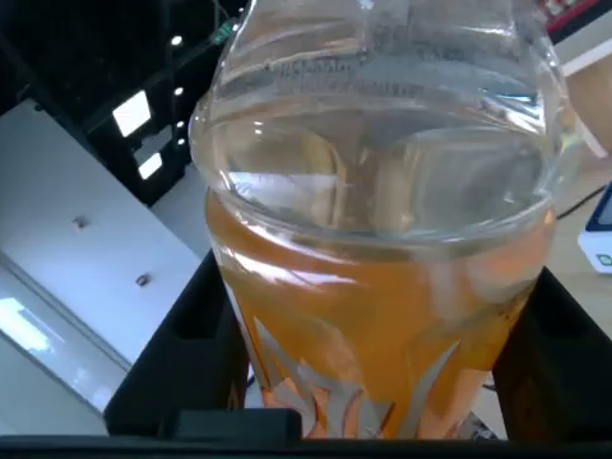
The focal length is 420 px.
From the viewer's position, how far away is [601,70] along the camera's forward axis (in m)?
0.645

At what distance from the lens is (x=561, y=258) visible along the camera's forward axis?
20.66 inches

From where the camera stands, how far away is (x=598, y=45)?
1.776 ft

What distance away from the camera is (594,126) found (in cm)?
63.4

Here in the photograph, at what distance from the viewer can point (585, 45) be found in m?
0.564

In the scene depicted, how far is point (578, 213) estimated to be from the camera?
1.848ft

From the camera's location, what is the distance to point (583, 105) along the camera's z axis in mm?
637

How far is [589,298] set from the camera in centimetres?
44.1
